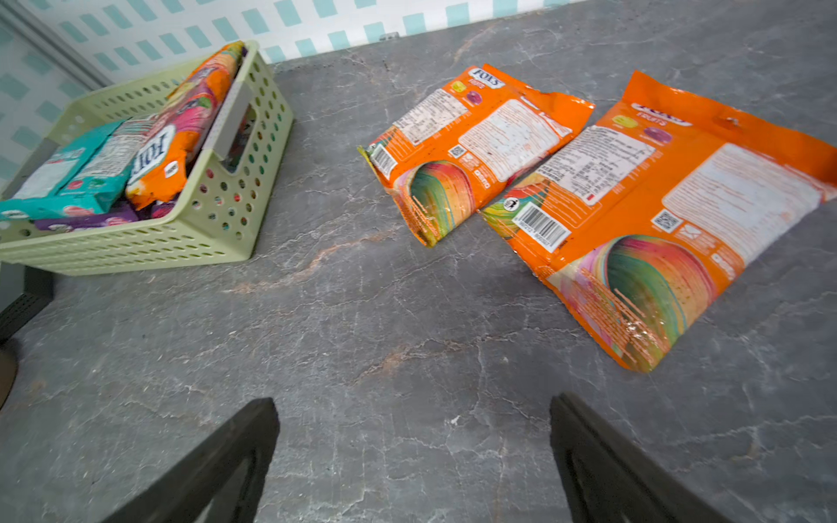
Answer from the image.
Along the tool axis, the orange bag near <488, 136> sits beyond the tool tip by 0.207m.
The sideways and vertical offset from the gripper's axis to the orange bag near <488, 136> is 0.064m to the right and 0.059m up.
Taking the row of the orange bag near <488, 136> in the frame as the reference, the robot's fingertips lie below it.
